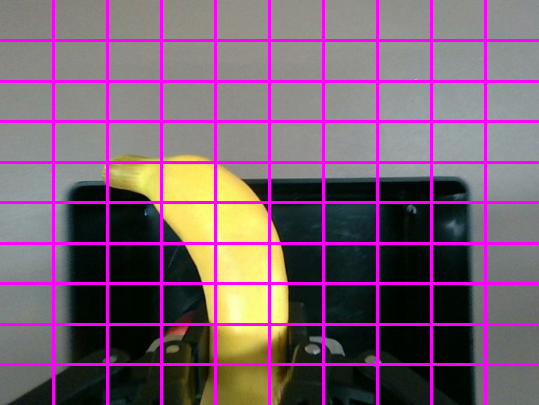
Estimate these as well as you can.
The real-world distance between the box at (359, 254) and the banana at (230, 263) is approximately 261 millimeters.
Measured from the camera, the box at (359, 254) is 372 millimeters away.
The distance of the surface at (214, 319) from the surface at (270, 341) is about 24 millimeters.
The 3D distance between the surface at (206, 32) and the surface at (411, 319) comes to 379 millimeters.
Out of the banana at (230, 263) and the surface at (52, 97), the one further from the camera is the surface at (52, 97).
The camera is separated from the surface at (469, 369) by 273 millimeters.
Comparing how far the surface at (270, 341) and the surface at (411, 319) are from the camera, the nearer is the surface at (270, 341).
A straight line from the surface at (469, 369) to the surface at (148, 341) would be 298 millimeters long.
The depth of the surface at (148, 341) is 357 millimeters.
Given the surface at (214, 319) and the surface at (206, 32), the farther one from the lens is the surface at (206, 32).
